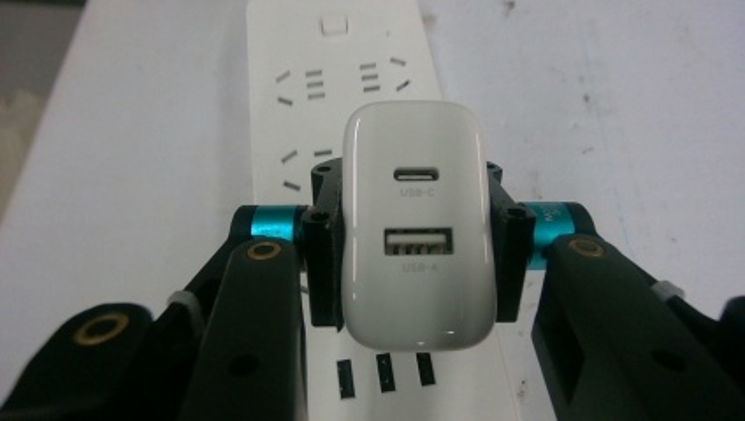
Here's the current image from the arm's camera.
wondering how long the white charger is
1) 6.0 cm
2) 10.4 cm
1
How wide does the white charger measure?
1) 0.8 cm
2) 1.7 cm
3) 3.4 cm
3
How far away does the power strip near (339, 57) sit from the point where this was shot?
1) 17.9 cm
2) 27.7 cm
1
